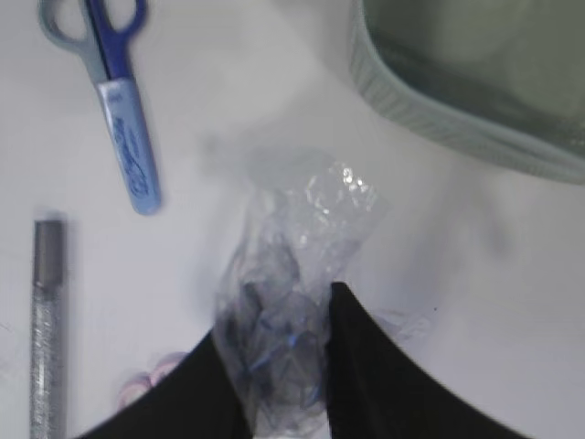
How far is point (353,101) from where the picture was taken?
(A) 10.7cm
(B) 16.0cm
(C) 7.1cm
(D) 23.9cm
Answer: D
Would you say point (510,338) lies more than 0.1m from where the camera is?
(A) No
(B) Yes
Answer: B
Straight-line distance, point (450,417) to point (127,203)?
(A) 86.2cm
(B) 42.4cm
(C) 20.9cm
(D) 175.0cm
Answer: C
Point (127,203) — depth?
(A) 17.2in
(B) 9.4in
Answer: B
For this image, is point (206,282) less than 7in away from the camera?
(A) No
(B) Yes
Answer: A
